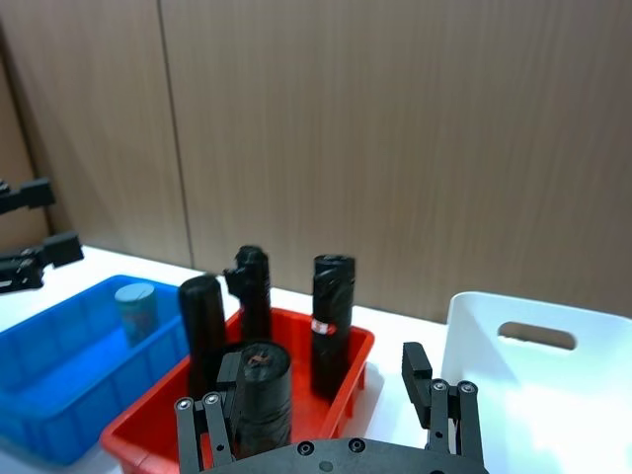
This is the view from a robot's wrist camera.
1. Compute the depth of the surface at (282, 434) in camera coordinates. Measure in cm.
Roughly 27.5 cm.
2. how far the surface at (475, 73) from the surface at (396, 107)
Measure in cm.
Roughly 10.1 cm.
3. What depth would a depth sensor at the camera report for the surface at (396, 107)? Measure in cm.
Roughly 51.1 cm.
